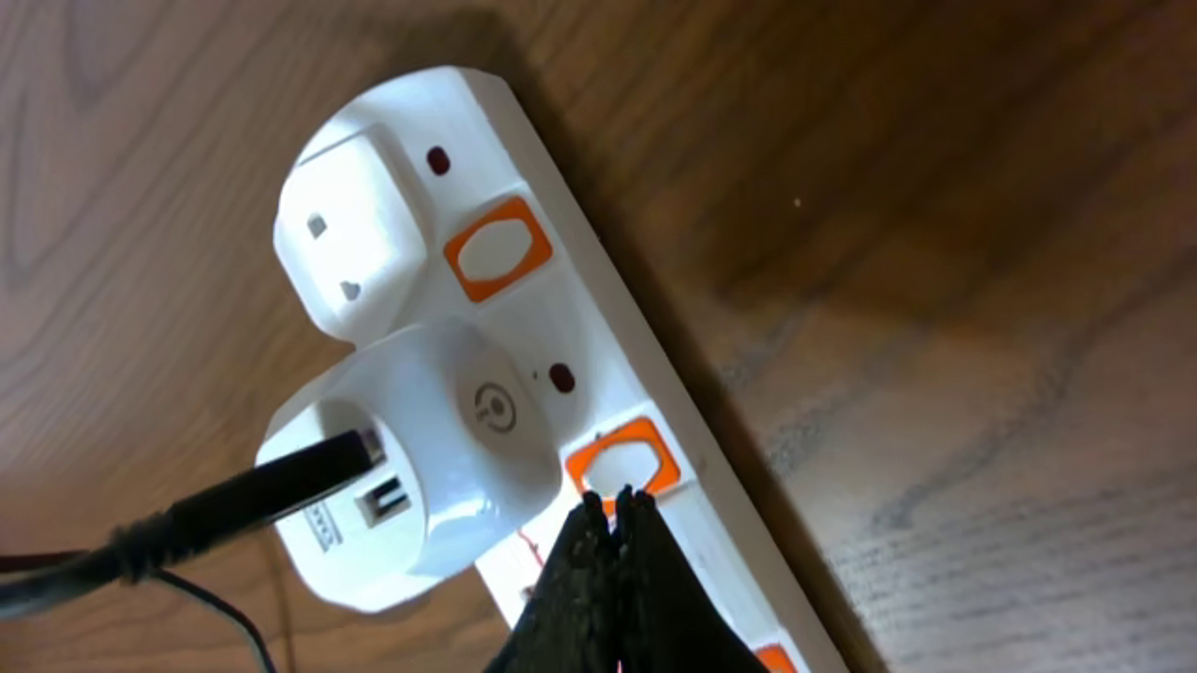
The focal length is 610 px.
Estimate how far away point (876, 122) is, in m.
0.116
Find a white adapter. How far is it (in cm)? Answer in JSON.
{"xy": [509, 389], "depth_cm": 11.7}
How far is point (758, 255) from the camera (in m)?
0.131
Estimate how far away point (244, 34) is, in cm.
19.7
